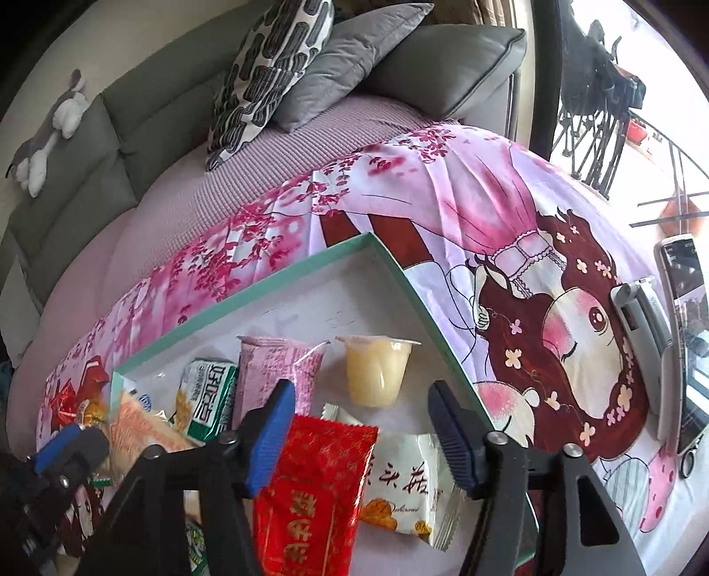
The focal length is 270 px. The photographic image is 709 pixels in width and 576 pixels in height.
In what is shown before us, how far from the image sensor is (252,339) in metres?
0.172

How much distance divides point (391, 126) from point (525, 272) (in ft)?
1.094

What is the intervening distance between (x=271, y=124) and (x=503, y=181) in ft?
1.369

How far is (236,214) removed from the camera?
0.314 meters

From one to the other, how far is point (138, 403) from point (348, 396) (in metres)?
0.148

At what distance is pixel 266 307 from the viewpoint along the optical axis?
0.677 ft

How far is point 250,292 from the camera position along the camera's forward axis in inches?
7.62

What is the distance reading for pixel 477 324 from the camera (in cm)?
16.8

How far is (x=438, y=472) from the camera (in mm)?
118

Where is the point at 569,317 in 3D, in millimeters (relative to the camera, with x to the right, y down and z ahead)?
(146, 4, 149)

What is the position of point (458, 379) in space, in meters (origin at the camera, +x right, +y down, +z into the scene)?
(0.052, 0.035, 0.134)

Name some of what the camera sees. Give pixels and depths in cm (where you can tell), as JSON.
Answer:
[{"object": "pink wrapper", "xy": [277, 368], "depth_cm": 14.6}, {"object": "pink cartoon-print bedsheet", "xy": [487, 186], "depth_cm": 23.1}, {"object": "shallow teal-rimmed box", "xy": [398, 273], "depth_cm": 17.4}, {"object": "sealed yellow jelly cup", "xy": [377, 370], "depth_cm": 13.7}, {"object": "stand", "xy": [644, 340]}, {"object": "white pastry packet", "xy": [405, 486], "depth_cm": 11.3}]

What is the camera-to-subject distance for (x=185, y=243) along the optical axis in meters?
0.319

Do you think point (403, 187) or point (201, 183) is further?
point (201, 183)

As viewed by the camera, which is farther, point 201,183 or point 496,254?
point 201,183

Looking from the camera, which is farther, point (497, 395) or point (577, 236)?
point (577, 236)

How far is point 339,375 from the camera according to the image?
170mm

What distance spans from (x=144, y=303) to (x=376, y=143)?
377mm
